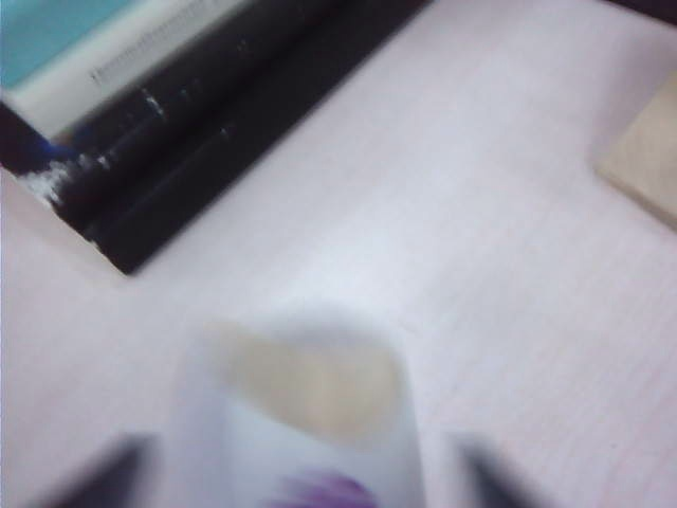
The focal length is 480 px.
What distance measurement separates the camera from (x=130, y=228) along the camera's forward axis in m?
0.196

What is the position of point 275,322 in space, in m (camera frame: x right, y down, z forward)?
(-0.030, 0.027, 0.197)

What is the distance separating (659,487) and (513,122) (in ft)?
0.541

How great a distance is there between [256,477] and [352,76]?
20.0cm

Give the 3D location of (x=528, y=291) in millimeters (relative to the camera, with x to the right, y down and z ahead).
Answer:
(74, 15, 196)

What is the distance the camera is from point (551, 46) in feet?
0.857

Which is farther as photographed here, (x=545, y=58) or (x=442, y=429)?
(x=545, y=58)

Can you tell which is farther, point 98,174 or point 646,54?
point 646,54

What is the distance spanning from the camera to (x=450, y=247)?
0.208 m

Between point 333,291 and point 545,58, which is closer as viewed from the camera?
point 333,291

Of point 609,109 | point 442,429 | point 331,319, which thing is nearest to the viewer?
point 442,429

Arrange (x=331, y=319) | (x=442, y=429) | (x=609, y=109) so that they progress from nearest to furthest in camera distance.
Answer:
(x=442, y=429)
(x=331, y=319)
(x=609, y=109)

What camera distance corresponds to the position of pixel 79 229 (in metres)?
0.187

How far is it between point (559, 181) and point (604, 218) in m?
0.026

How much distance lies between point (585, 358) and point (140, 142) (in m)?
0.192

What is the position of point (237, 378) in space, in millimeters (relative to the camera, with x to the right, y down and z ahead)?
(-43, 48, 187)

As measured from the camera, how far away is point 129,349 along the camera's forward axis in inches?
7.69

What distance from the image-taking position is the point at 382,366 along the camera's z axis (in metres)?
0.185

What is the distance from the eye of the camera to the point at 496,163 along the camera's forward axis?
0.746 ft

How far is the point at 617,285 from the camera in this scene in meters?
0.195

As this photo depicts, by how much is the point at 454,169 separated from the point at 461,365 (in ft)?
0.308

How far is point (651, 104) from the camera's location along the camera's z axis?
9.05 inches

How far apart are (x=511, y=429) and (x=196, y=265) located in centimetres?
14.4
